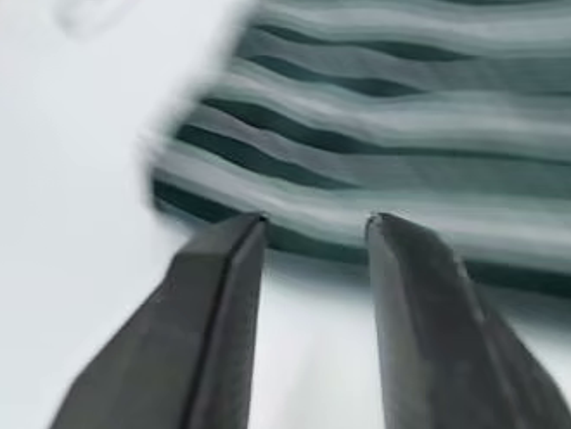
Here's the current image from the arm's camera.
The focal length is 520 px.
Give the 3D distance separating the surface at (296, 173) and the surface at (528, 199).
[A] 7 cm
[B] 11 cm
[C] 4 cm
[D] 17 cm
[A] 7 cm
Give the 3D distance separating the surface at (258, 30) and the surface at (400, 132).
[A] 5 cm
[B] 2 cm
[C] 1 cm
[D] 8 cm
[D] 8 cm
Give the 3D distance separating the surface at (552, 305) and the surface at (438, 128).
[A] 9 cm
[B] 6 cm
[B] 6 cm
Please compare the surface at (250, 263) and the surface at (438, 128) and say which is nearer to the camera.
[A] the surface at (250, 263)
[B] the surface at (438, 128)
[A] the surface at (250, 263)
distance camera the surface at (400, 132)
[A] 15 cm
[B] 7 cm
[A] 15 cm
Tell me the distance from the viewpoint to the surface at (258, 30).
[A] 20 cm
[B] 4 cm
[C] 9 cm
[A] 20 cm
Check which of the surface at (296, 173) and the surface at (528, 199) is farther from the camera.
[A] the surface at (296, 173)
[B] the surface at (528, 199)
[A] the surface at (296, 173)
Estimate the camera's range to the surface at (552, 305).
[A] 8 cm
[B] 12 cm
[B] 12 cm
